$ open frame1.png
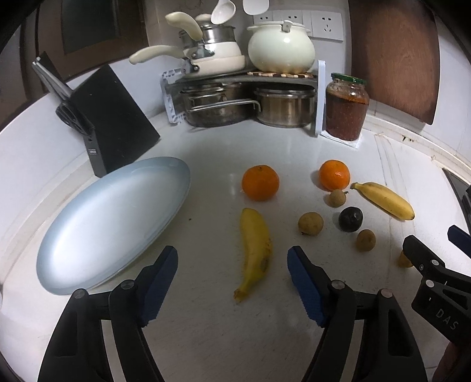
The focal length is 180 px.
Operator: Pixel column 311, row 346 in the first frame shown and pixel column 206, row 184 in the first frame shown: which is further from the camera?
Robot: Pixel column 206, row 184 in the first frame shown.
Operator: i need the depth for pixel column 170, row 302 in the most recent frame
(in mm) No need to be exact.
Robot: 141 mm.
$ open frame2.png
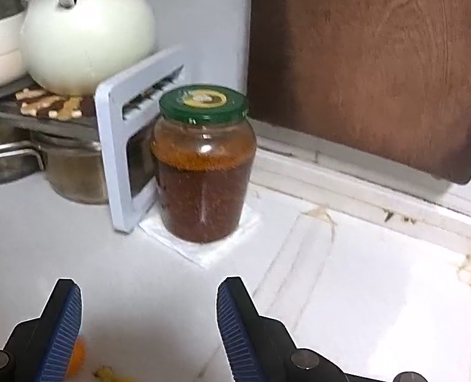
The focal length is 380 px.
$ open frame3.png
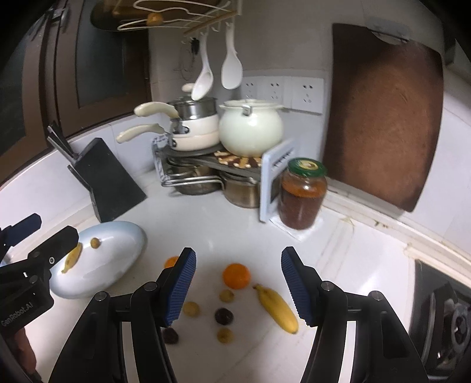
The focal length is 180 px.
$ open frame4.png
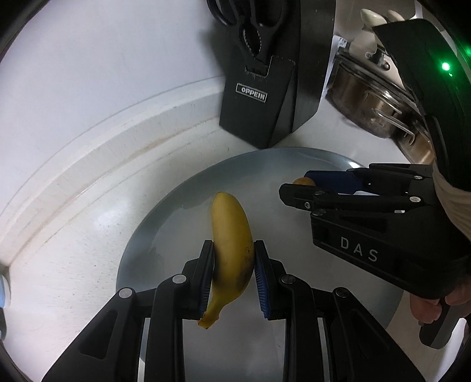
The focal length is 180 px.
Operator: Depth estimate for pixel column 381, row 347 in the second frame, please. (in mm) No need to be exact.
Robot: 301 mm.
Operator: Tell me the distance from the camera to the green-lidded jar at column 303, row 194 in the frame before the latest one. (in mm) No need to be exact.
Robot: 335 mm.
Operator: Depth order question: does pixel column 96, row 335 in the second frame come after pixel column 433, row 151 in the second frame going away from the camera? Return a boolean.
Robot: False
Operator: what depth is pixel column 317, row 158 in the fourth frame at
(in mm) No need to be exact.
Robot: 197 mm.
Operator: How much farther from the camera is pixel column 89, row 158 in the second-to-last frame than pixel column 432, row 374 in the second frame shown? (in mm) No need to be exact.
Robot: 46 mm.
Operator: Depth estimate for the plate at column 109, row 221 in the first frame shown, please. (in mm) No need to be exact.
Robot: 224 mm.
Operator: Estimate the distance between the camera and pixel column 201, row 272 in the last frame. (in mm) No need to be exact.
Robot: 79 mm.
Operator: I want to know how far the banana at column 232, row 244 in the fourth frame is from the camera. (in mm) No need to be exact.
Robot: 103 mm.
